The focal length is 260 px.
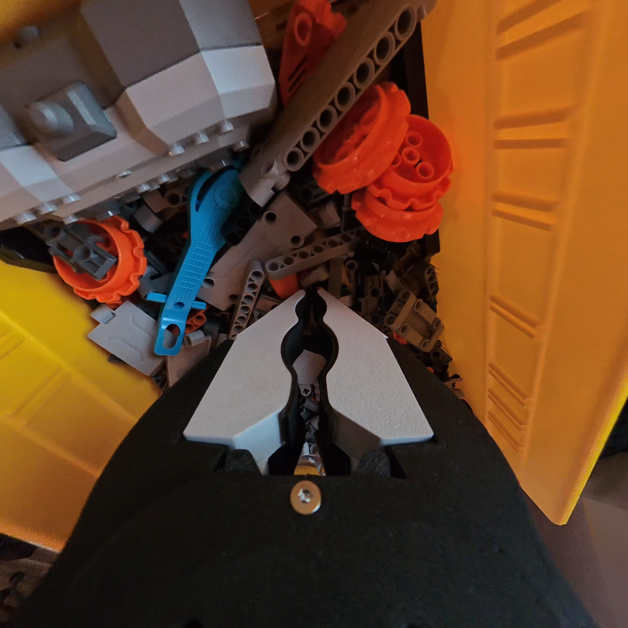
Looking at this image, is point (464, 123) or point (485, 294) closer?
point (464, 123)

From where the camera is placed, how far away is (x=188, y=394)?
76 millimetres

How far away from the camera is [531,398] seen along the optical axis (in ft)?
0.414

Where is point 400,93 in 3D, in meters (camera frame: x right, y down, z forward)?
(0.028, -0.073, 0.087)

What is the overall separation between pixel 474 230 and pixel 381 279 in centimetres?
5.3

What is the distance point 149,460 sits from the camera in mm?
60

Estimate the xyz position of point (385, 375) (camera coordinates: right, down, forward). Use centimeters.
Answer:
(2.2, 1.9, 8.1)

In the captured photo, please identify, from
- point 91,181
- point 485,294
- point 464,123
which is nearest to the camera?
point 91,181

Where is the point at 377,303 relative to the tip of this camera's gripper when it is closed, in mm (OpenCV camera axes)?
(40, 8, 9)

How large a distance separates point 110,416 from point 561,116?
20.5 cm

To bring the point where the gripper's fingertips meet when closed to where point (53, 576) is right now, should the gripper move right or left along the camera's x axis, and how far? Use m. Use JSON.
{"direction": "left", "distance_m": 0.043}

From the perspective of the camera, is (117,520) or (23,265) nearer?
(117,520)

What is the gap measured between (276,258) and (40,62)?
0.281ft

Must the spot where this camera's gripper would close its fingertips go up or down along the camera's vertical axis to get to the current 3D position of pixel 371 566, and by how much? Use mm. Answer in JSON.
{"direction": "down", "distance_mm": 55}

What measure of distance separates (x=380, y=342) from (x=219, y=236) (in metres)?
0.086

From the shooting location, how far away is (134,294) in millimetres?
140

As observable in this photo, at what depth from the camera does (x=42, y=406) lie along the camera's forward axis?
108 millimetres

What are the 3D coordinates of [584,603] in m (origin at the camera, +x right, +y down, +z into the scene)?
(0.257, 0.275, 0.250)

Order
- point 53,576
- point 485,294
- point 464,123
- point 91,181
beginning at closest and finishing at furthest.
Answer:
point 53,576 < point 91,181 < point 464,123 < point 485,294

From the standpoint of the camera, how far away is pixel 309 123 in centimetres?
8.7

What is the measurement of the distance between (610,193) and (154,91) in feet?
0.372

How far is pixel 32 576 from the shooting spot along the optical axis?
1.943 m

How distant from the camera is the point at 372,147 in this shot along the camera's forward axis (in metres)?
0.086

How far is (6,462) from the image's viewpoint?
0.307 ft

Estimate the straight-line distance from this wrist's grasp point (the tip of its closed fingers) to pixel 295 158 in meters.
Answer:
0.071

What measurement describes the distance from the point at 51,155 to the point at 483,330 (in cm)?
18.1

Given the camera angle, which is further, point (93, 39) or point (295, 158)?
point (295, 158)
